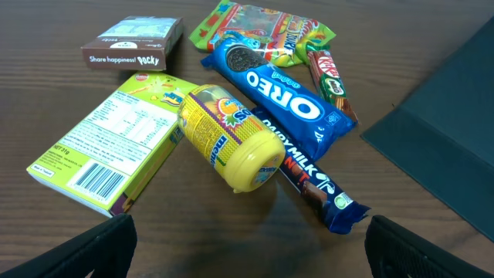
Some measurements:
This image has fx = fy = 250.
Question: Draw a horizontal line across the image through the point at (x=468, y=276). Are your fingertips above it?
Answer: Yes

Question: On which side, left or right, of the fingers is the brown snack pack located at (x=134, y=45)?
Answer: Left

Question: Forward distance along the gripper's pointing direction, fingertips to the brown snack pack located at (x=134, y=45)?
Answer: 18.9 centimetres

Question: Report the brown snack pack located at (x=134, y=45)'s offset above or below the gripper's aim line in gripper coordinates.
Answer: Up: 4.7 centimetres

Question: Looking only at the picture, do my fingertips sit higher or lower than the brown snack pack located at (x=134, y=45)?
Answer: Lower

